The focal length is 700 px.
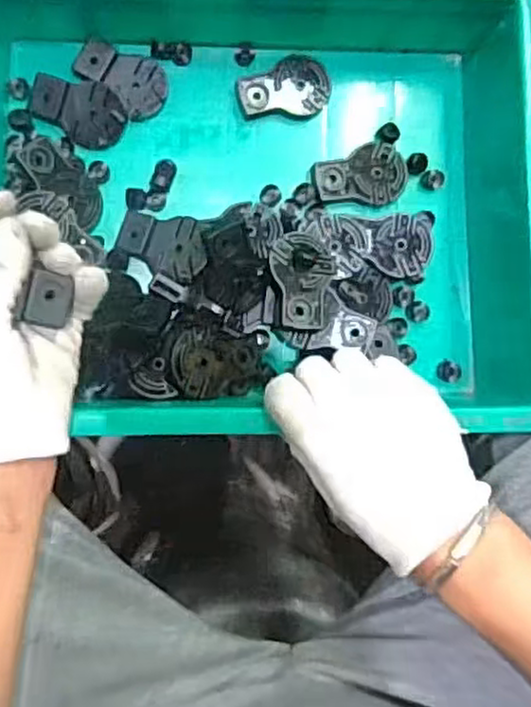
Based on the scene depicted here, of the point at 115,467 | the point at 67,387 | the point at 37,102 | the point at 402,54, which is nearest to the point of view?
the point at 67,387

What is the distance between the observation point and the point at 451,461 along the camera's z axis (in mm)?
386

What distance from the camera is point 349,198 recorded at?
46.2cm

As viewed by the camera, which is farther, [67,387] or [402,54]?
[402,54]

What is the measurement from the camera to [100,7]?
41.4 centimetres

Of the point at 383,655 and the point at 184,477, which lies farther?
the point at 184,477

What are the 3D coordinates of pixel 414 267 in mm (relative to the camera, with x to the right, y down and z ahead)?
(98, -58, 470)

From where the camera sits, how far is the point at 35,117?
43.0 cm

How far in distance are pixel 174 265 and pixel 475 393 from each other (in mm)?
216

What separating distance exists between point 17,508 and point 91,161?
0.735ft

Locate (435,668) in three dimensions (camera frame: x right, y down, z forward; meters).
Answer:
(0.097, 0.179, 0.435)

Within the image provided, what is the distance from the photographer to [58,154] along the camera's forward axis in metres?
0.43

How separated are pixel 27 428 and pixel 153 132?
217 millimetres

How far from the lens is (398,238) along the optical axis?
1.533ft

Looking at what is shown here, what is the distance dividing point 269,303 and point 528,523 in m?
0.19

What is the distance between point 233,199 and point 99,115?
0.335ft

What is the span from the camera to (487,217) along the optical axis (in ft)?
1.51

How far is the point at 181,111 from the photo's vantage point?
0.45 metres

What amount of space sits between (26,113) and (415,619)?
39.6 centimetres

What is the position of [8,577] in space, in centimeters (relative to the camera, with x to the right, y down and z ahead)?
(-11.7, 10.1, 32.7)

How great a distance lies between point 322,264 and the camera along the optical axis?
448 mm

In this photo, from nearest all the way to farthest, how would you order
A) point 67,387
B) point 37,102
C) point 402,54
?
1. point 67,387
2. point 37,102
3. point 402,54

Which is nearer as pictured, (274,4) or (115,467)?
(274,4)
